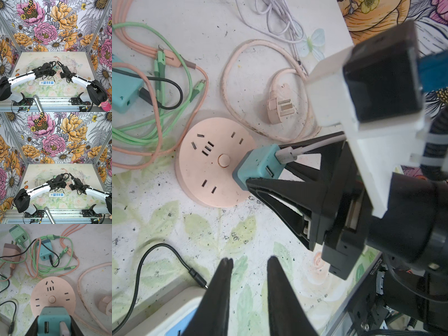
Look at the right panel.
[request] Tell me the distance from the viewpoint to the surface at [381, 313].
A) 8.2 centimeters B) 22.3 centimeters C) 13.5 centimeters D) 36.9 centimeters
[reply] D
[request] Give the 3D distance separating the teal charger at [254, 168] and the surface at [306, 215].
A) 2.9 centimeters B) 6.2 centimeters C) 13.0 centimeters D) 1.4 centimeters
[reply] B
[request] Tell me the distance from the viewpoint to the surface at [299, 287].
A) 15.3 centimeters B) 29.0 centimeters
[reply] B
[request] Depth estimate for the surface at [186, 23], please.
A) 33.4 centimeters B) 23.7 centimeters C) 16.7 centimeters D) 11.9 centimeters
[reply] B
